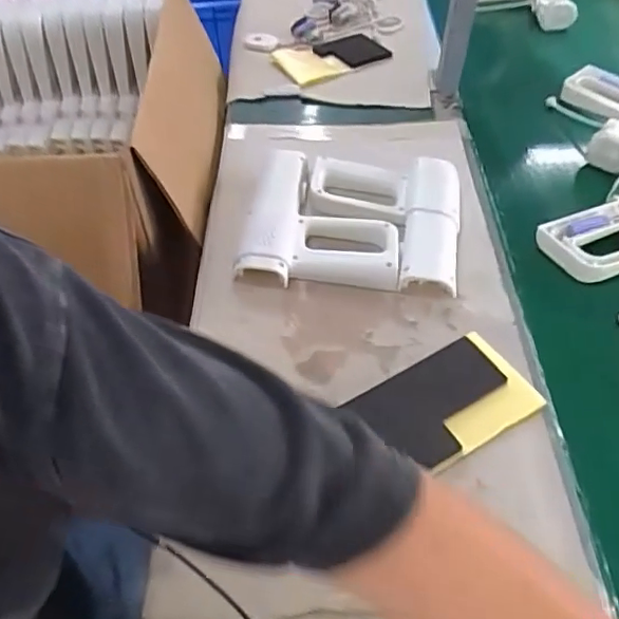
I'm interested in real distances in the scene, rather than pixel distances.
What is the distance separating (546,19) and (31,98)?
35.17 inches

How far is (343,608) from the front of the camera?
44.4 centimetres

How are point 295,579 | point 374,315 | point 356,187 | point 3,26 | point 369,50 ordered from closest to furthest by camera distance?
point 295,579 < point 374,315 < point 356,187 < point 3,26 < point 369,50

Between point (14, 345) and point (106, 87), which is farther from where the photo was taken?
point (106, 87)

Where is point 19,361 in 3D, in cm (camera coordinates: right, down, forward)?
(-10.9, 2.0, 22.5)

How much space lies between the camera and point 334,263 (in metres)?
0.651

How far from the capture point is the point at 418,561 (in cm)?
30.2

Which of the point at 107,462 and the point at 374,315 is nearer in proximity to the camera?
the point at 107,462

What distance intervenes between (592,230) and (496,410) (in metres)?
0.289

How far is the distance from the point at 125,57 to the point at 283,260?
0.439 meters

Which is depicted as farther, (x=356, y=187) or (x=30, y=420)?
(x=356, y=187)

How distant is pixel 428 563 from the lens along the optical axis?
30.1 centimetres

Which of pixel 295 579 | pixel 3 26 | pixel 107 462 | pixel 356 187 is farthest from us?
pixel 3 26

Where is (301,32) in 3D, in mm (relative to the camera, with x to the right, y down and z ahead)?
(-14, -483, 1034)

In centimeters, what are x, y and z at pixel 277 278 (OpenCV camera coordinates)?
(-3.5, -3.4, 64.2)

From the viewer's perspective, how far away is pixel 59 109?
879 mm

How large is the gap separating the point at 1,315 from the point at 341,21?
101.0cm

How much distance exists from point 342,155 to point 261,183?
0.113 m

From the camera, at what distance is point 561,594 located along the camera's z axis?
28.6 centimetres

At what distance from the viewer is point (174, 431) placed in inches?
10.14

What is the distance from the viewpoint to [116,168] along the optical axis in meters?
0.594

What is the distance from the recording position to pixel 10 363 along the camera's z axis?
0.734 feet

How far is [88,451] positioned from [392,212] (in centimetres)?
51.7
